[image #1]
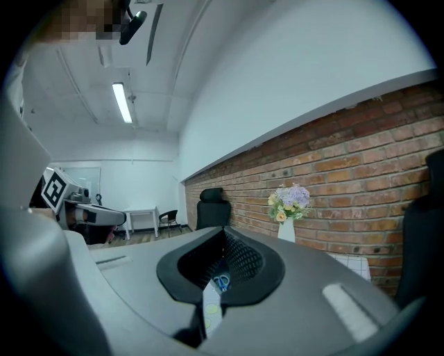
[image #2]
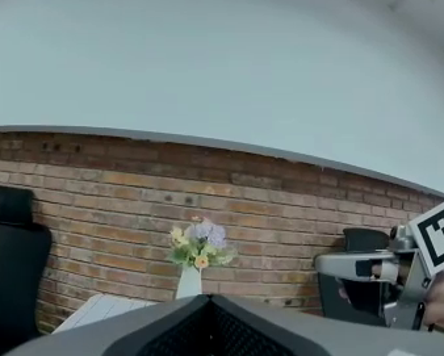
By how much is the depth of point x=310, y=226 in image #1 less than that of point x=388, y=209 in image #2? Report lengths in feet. 1.7 feet.
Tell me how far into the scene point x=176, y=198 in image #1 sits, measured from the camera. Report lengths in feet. 9.8 feet.
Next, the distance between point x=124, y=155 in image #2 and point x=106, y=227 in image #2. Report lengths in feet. 1.0 feet.
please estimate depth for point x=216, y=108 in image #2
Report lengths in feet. 2.4 feet.
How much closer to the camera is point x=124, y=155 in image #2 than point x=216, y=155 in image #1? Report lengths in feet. 0.8 feet.
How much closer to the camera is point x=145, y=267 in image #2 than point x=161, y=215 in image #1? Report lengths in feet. 5.1 feet.
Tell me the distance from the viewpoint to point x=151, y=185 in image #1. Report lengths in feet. 8.9 feet.
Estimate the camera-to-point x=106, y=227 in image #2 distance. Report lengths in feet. 2.4 feet.
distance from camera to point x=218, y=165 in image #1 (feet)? 4.2 feet.
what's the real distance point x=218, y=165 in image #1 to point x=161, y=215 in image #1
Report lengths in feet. 6.9 feet.
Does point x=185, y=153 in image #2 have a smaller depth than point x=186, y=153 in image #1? Yes.
